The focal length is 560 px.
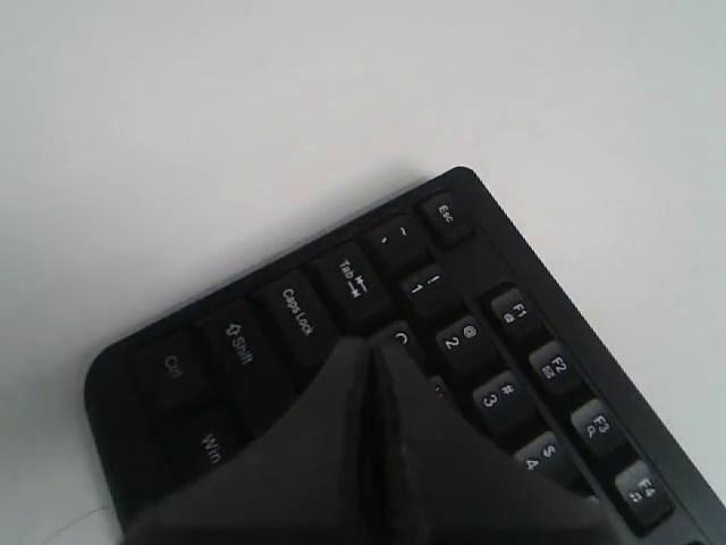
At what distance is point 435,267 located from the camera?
17.4cm

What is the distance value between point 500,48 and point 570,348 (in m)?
0.134

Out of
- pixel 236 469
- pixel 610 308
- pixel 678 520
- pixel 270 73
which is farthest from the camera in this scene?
pixel 270 73

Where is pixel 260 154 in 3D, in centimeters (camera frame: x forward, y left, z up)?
(20.8, 3.8, 3.5)

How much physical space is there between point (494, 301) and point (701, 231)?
10.2 centimetres

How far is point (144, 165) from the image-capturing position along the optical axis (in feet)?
0.659

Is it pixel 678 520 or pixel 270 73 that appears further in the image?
pixel 270 73

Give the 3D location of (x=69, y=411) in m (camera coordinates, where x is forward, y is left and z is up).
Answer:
(0.168, 0.087, -0.048)

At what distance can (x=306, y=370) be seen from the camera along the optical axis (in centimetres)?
16.0

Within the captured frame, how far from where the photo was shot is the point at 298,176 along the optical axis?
0.206 m

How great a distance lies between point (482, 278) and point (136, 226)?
117 millimetres

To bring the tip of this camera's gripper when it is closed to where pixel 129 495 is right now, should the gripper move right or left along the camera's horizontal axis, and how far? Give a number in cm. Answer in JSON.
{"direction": "left", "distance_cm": 6.3}

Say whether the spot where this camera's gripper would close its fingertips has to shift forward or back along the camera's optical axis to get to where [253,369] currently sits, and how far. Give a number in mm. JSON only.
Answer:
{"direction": "forward", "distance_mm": 39}

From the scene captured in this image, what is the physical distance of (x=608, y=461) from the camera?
6.13 inches

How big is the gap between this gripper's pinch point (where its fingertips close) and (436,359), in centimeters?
4.9

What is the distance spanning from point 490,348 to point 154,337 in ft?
0.324

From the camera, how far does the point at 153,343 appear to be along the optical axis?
0.535 ft

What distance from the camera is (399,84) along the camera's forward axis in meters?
0.226

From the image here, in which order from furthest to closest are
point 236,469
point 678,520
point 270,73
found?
point 270,73, point 678,520, point 236,469

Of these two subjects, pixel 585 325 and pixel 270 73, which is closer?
pixel 585 325

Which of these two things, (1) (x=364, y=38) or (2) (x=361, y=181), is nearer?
(2) (x=361, y=181)

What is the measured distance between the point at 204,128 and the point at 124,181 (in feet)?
0.113

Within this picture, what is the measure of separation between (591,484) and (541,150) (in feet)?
0.404

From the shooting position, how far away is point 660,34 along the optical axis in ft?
0.828

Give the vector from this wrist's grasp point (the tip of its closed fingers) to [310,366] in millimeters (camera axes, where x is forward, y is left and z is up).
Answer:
(40, 17, 0)

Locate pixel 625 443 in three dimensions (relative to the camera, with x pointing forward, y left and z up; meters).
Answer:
(0.158, -0.074, -0.054)

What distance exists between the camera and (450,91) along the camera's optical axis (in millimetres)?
228
